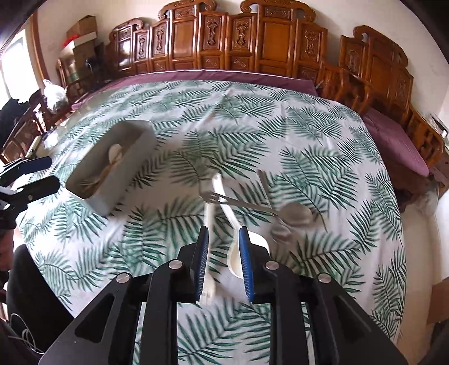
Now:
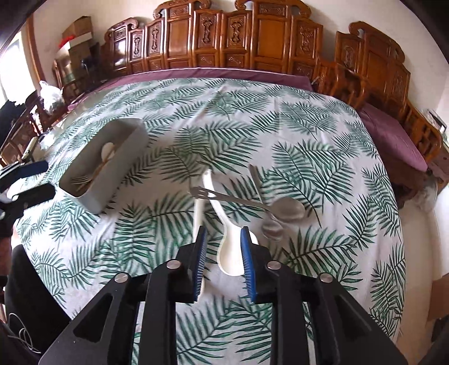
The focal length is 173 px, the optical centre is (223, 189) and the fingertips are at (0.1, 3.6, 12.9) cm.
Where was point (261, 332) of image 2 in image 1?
[269, 333]
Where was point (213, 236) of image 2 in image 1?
[223, 240]
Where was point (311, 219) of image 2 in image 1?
[318, 224]
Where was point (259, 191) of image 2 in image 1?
[268, 196]
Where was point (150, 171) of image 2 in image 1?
[159, 174]
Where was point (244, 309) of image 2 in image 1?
[253, 310]
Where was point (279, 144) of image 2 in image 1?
[286, 150]
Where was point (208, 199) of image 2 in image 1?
[219, 204]
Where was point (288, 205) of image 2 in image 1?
[296, 210]
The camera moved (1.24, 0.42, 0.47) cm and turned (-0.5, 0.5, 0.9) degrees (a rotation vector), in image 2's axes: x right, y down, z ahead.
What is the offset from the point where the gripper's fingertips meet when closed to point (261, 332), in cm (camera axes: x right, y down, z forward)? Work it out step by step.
Same point in image 1: (269, 333)
Lens distortion: too large to triangulate
Depth ≈ 14.6 cm
Right of the camera ≈ 4.5 cm
Down from the camera ≈ 16.6 cm
From the fingertips = (right, down, depth) − fingertips = (4.5, 16.6, 14.6) − (0.1, 3.6, 12.9) = (4.4, 13.0, 1.7) cm
If I closed now, would that point be between the fingertips? no
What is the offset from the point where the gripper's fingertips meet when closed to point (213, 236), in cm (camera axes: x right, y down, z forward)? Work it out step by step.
Same point in image 1: (223, 240)
Lens distortion: small
Corrected for the turn = (223, 240) rotated by (0.5, -0.5, -0.9) degrees = (222, 238)
Shift in x = 222 − 213 = 9 px, too small to triangulate
Depth ≈ 22.2 cm
Right of the camera ≈ -1.3 cm
Down from the camera ≈ 6.2 cm
From the fingertips = (right, down, depth) − fingertips = (-1.3, 6.2, 22.2) − (0.1, 3.6, 12.9) = (-1.4, 2.6, 9.3) cm
If I closed now, would that point be between the fingertips? no
